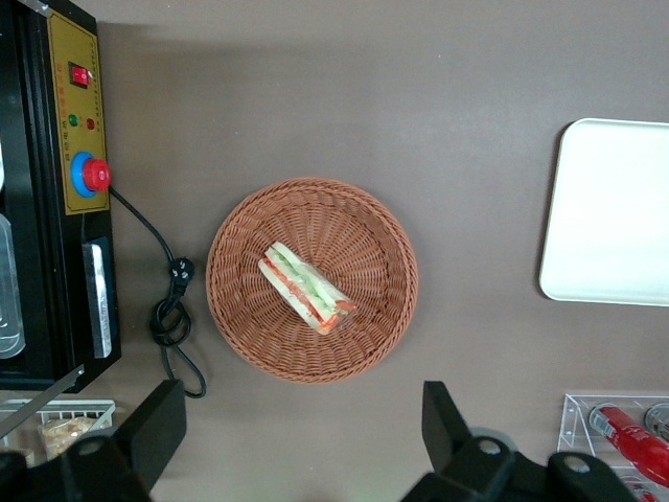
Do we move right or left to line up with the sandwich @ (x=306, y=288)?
That's left.
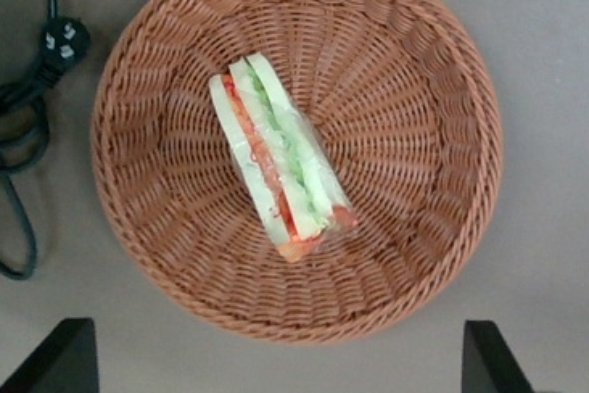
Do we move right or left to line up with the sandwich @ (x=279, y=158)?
That's left.
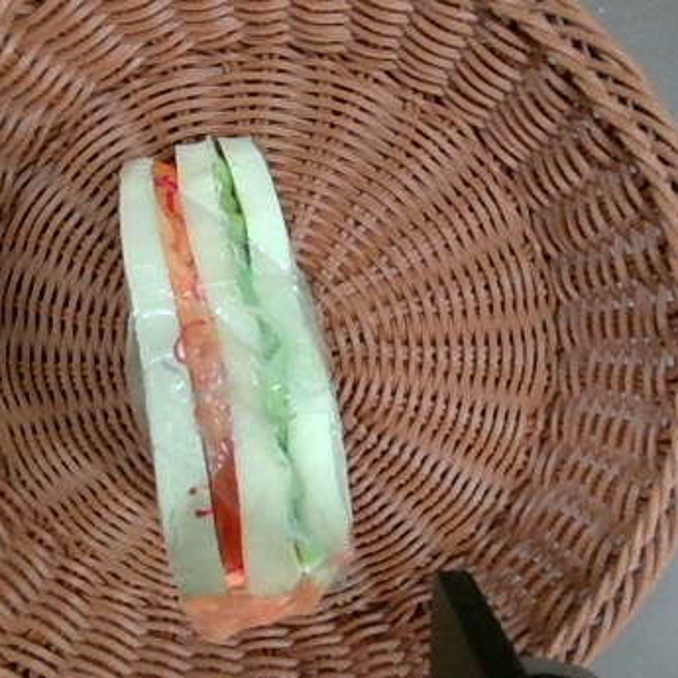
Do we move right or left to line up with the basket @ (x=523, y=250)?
That's right.
